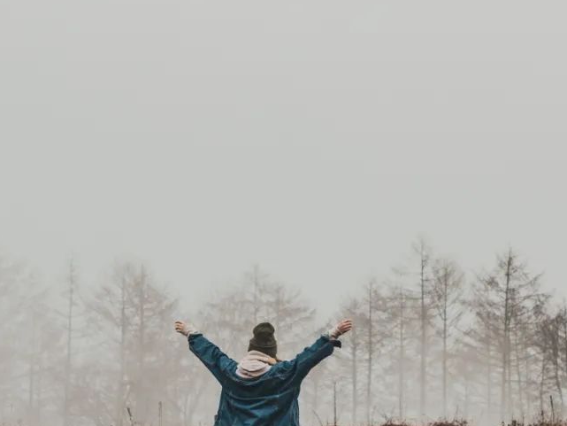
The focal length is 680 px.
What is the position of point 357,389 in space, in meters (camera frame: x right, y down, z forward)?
(5.25, 12.35, 47.79)

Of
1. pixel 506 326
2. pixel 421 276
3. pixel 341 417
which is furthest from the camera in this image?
pixel 341 417

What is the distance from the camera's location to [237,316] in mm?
45580

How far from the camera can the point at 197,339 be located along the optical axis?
277 inches

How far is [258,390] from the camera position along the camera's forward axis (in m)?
6.53

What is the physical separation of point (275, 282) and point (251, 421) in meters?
42.1

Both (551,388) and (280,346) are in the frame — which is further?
(280,346)

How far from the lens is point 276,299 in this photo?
151 ft

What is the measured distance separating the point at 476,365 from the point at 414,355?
158 inches

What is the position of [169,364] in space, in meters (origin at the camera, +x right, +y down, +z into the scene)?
(-6.96, 9.28, 42.38)

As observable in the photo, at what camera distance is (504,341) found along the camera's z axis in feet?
120

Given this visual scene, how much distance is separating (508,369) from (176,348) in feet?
66.2

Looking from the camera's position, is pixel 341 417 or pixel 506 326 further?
pixel 341 417

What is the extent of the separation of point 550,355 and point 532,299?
315 centimetres

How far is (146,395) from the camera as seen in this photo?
41.4 m

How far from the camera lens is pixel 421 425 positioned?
15.8m

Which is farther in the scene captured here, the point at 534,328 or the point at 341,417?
the point at 341,417

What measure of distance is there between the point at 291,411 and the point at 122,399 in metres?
35.5

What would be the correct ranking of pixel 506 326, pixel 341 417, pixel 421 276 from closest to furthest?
pixel 506 326 < pixel 421 276 < pixel 341 417

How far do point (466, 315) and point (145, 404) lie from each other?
1986cm

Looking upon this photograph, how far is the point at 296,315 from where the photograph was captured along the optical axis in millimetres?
45817

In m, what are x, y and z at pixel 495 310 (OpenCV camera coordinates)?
(11.83, 5.43, 37.33)

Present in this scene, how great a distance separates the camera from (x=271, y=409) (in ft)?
21.2
